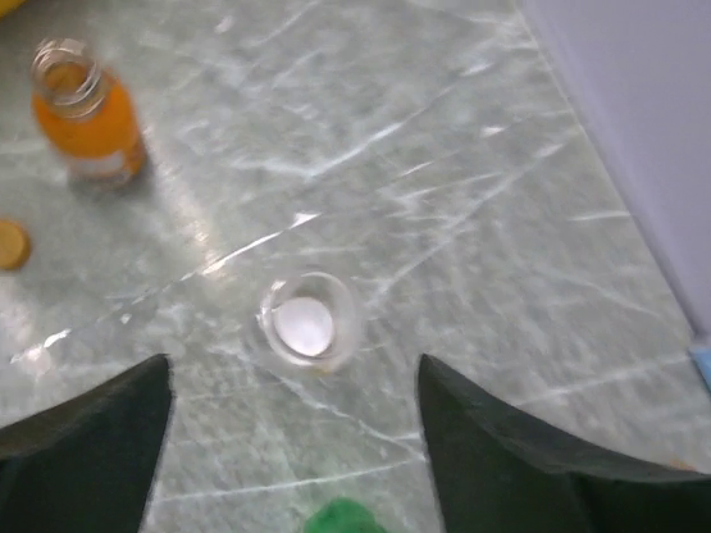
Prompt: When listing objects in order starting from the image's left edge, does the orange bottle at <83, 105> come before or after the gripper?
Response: before

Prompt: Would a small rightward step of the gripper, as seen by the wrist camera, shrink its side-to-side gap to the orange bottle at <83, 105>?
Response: no

